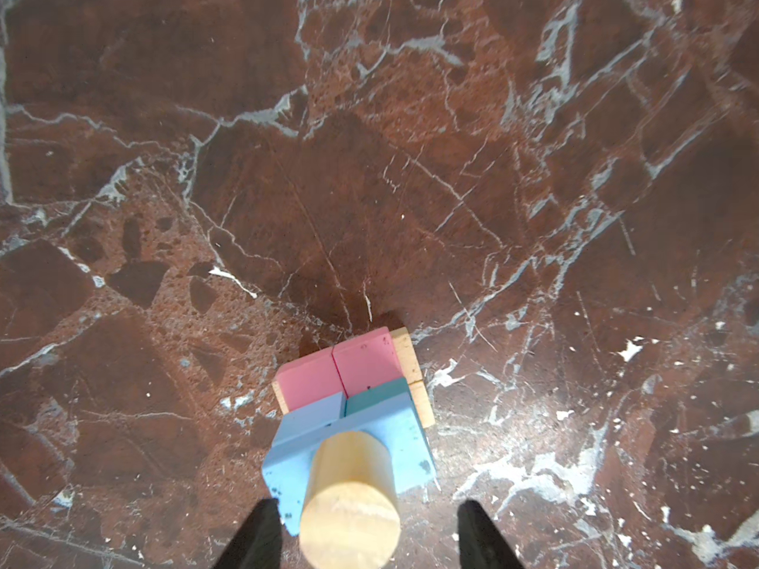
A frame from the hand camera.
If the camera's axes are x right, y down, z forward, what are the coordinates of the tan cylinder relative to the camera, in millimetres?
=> (-7, 58, 114)
